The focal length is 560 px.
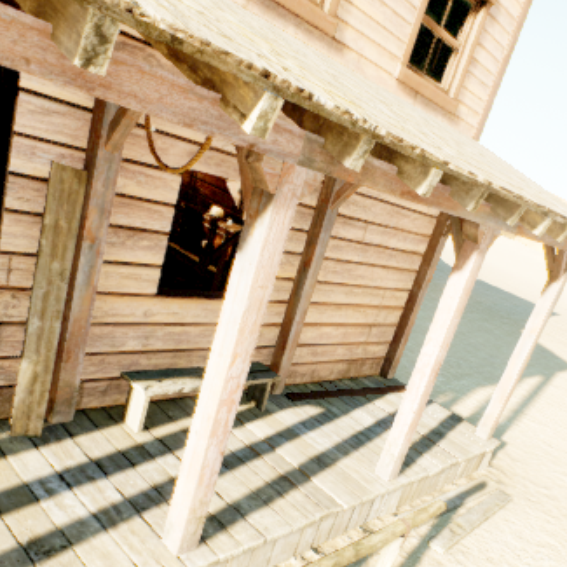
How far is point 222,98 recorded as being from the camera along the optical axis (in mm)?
2624

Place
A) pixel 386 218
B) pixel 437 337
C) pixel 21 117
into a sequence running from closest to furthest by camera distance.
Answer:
pixel 21 117 < pixel 437 337 < pixel 386 218

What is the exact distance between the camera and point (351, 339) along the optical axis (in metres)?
7.48

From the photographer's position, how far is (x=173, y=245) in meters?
8.74

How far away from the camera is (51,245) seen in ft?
14.3

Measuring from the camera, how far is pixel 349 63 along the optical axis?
5751mm

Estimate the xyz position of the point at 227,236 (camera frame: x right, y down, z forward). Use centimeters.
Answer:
(-73, -59, 824)

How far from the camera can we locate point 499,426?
348 inches

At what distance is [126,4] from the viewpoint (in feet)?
6.40

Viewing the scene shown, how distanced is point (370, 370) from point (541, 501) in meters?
2.98

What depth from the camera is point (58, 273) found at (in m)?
4.41

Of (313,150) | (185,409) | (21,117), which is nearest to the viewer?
(313,150)

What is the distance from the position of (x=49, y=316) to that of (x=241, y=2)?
2.82 m

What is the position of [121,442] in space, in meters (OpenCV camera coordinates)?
(-1.34, 1.36, 4.76)

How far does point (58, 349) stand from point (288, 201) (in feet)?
8.51

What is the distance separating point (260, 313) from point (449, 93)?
4946 millimetres

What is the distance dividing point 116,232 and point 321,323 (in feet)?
9.64

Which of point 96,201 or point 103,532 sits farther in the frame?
point 96,201

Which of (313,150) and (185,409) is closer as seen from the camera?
(313,150)

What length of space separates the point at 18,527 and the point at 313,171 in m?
2.83

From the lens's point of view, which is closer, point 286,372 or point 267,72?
point 267,72

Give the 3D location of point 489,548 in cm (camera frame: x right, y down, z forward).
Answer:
(216, 278, 528)

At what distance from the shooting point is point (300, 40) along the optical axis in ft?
17.3
